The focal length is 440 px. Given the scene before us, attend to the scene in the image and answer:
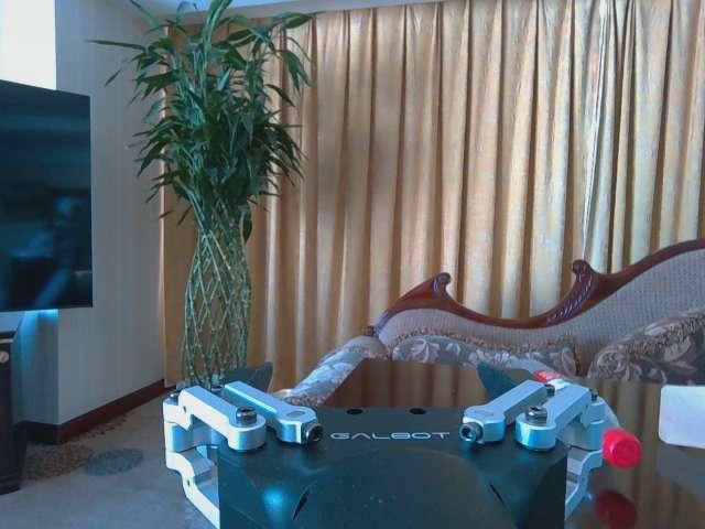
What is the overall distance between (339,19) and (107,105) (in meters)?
1.37

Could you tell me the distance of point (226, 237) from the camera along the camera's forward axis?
6.464 feet

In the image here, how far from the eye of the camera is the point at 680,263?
1.68 meters

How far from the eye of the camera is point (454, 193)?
2.38m

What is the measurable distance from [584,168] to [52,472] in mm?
2882

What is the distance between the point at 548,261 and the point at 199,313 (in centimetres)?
176.5

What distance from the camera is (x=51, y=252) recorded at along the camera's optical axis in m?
1.83

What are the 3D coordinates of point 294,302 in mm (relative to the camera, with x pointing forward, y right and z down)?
(2640, -362, 195)

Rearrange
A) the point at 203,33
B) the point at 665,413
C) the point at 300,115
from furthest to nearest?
the point at 300,115, the point at 203,33, the point at 665,413

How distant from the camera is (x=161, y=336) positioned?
2822mm

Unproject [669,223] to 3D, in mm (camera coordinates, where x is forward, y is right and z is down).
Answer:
(2194, 1606, -241)

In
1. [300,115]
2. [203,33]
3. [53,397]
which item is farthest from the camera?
[300,115]

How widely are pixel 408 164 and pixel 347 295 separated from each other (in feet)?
2.73

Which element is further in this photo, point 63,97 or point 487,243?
point 487,243

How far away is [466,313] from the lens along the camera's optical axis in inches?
73.79

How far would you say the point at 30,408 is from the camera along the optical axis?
212.9 centimetres

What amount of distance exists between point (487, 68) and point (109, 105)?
2043 millimetres

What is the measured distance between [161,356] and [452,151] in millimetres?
2220

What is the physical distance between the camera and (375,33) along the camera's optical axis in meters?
2.44

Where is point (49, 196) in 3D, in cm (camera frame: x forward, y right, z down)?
(181.9, -129.0, -31.2)

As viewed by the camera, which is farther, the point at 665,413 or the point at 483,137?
the point at 483,137

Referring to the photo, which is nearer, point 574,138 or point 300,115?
point 574,138

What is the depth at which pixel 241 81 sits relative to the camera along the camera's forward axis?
2093mm
